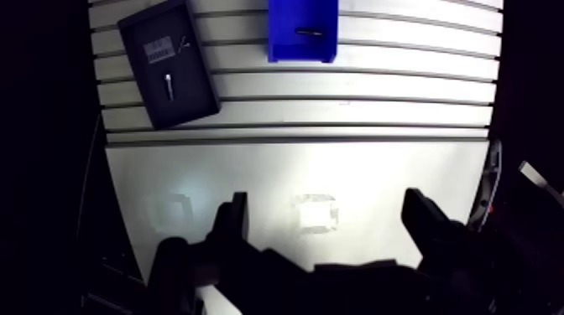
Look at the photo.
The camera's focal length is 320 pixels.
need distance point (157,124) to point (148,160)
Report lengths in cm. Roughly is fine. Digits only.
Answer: 8
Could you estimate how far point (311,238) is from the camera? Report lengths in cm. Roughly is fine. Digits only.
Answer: 67
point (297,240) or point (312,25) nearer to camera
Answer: point (312,25)
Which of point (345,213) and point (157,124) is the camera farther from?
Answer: point (345,213)
